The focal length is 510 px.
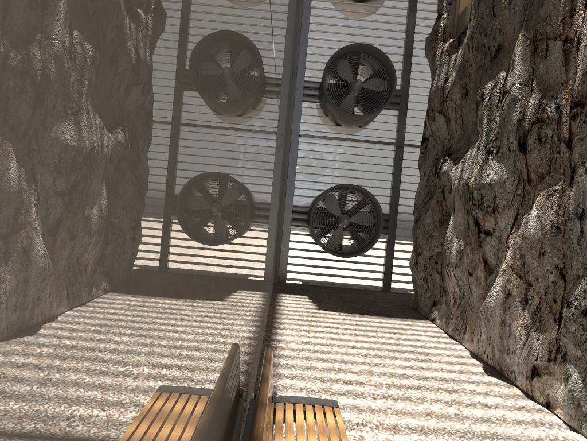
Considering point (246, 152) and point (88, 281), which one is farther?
point (246, 152)

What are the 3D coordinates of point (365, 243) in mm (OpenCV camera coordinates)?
(1613, 521, 11398)

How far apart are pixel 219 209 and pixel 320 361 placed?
510cm

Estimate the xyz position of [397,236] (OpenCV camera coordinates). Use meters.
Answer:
(2.56, 0.40, 12.53)

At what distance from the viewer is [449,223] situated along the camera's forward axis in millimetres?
8837

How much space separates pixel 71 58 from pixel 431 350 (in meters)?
7.14

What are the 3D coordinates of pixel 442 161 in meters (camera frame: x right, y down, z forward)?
(2.63, -1.05, 8.95)

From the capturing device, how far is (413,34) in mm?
12338

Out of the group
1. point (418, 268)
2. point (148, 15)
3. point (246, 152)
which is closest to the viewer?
point (148, 15)

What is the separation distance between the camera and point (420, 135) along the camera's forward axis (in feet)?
41.0

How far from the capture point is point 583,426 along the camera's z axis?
439cm

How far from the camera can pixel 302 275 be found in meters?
12.5

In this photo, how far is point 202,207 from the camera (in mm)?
888

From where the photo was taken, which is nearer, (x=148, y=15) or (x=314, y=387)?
(x=148, y=15)

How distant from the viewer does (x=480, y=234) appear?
22.6 ft

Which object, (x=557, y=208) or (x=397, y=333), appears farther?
(x=397, y=333)

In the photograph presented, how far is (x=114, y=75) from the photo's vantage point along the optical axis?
408 millimetres

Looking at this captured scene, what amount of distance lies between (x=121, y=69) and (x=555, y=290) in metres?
5.56

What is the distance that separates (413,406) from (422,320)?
454 centimetres

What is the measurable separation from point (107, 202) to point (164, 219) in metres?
0.20

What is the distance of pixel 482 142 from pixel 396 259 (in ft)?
19.0

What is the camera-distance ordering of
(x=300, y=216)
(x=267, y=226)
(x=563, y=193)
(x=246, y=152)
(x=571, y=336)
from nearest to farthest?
(x=246, y=152) → (x=267, y=226) → (x=571, y=336) → (x=563, y=193) → (x=300, y=216)

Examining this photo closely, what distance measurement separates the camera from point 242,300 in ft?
6.68
